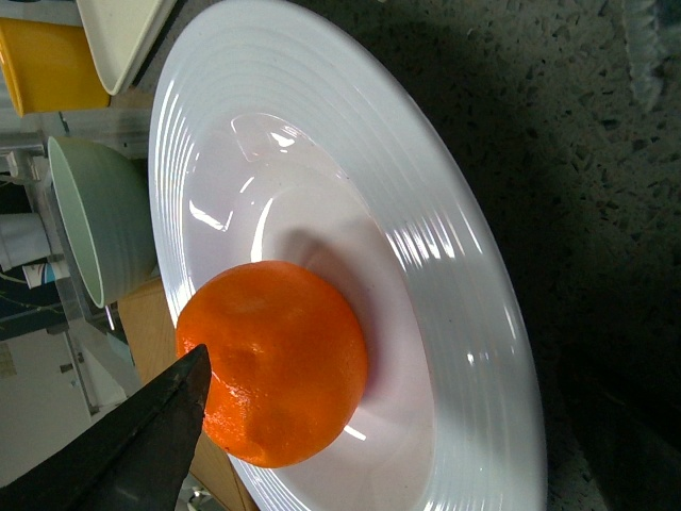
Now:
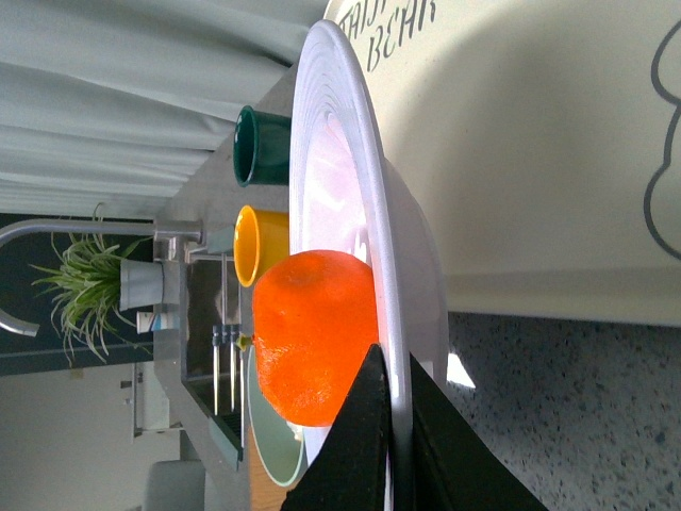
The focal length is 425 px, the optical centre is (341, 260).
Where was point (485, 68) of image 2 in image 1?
out of view
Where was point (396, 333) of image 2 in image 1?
moved
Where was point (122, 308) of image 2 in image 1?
[5, 268]
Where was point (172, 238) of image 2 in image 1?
[9, 155]
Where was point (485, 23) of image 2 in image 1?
out of view
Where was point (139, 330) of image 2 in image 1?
[31, 285]
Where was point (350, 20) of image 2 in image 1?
out of view
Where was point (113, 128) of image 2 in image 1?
out of view
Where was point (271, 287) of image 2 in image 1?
moved
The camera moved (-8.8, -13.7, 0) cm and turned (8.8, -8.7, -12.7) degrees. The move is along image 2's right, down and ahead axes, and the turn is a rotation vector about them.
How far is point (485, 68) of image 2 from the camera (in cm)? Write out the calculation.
Same point in image 1: out of view, so can't triangulate
Depth by eye ≈ 22.5 cm
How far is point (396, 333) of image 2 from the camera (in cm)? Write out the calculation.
Same point in image 1: it moved, so can't triangulate
Depth by eye ≈ 8.2 cm
